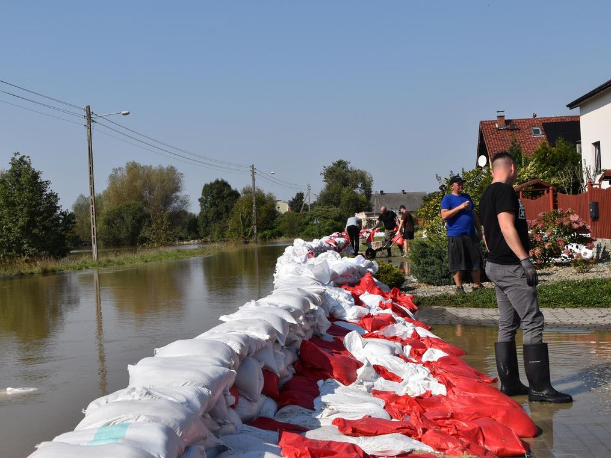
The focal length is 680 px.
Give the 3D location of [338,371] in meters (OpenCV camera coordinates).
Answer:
(0.24, 1.06, 5.08)

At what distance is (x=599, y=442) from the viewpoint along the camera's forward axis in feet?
12.8

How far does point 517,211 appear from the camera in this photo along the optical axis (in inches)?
206

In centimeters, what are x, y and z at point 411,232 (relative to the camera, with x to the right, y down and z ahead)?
(314, 9, 2029)

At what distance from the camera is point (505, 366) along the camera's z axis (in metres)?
5.17

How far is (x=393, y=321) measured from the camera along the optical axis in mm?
7212

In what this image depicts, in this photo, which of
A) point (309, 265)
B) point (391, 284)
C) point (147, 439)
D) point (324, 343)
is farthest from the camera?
point (391, 284)

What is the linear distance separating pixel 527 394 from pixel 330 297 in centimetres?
277

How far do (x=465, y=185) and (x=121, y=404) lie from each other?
2271 centimetres

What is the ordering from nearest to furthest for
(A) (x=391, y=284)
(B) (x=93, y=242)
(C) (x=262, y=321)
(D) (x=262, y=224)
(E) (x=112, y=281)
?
1. (C) (x=262, y=321)
2. (A) (x=391, y=284)
3. (E) (x=112, y=281)
4. (B) (x=93, y=242)
5. (D) (x=262, y=224)

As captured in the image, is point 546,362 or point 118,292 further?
point 118,292

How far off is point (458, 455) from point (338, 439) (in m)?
0.64

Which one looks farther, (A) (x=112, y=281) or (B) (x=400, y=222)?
(B) (x=400, y=222)

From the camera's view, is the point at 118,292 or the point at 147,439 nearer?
the point at 147,439

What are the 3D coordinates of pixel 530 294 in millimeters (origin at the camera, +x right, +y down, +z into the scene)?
(1675, 489, 5114)

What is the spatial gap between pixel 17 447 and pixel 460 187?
24.8 ft

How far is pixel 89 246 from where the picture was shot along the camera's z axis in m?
79.1

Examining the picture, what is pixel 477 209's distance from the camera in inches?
805

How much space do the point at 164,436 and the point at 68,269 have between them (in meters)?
23.8

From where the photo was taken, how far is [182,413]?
297 cm

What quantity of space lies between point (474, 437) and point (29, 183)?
1275 inches

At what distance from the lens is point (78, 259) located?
29.5 meters

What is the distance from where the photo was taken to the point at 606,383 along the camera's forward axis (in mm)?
5216
